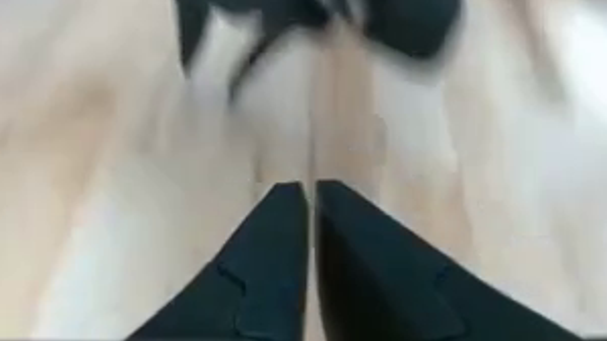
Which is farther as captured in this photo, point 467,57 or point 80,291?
point 467,57

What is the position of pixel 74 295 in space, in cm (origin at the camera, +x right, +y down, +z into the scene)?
(-8.6, 4.7, 24.7)

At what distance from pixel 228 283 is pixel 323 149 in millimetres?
270

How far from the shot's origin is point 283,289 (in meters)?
0.07

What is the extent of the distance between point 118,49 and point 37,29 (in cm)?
4.7

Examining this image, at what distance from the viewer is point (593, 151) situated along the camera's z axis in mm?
393

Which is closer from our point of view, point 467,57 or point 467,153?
point 467,153

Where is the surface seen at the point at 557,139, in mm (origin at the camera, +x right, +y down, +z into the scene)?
(147, -19, 394)

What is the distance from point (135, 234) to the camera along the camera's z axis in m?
0.27

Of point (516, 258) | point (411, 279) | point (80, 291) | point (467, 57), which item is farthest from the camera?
point (467, 57)

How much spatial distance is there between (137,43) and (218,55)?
47 mm

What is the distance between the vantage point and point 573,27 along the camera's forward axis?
50.1cm

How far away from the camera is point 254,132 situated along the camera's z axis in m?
0.33

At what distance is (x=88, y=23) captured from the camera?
0.36 meters

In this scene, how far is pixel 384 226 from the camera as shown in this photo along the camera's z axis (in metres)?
0.09

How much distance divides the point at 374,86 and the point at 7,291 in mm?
231

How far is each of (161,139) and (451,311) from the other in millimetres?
264

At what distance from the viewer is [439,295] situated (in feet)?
0.23

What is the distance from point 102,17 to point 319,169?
159 millimetres

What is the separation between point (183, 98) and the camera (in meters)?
0.34

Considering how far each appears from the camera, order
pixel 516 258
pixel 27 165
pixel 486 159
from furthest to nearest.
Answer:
1. pixel 486 159
2. pixel 516 258
3. pixel 27 165

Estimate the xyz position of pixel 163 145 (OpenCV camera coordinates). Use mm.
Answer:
(-67, -12, 312)
